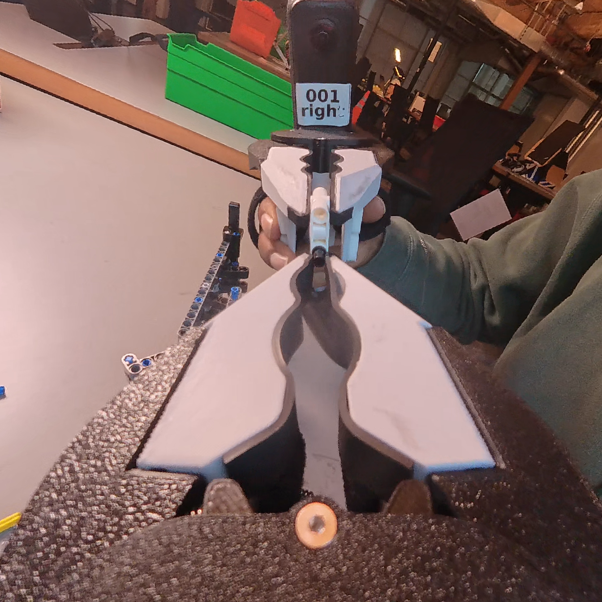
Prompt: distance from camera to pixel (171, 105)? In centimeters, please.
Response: Roughly 67.4 centimeters from the viewpoint.

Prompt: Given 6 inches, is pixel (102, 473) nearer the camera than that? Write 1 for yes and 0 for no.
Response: 1

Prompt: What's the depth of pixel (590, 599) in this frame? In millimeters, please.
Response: About 46 millimeters.

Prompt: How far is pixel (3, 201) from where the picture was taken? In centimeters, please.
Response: Maybe 35.4 centimeters.

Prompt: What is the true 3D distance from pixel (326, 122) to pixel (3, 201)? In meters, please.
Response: Roughly 0.307 meters.

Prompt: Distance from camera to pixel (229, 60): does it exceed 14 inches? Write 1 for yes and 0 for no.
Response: 1

